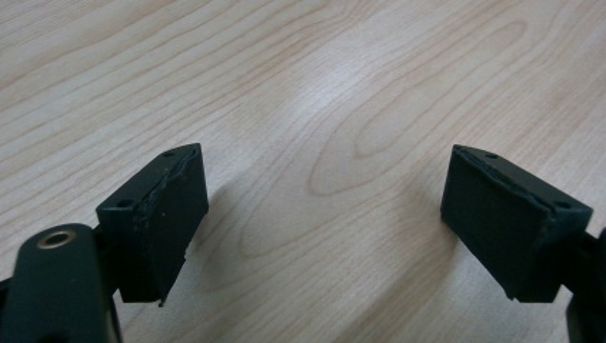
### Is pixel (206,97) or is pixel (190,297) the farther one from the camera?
Pixel (206,97)

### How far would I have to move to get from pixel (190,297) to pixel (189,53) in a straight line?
0.098 metres

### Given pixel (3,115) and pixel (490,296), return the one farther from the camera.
Pixel (3,115)

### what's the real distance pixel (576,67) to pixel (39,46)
0.229 metres

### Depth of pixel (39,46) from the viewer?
0.133 metres

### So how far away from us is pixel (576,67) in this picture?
0.129 metres

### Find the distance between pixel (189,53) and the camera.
0.132 metres

